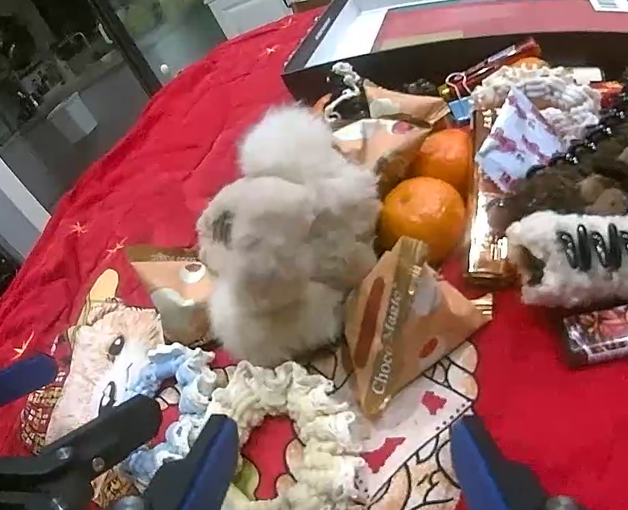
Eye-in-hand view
Give a pixel on a cream scrunchie, and its distance along the optical axis in cm. Answer 'None' if you can't see it.
column 295, row 453, 13.9 cm
Locate a black open box and estimate the distance from the camera (cm). Answer 'None' if you can't see it.
column 498, row 18, 31.6 cm
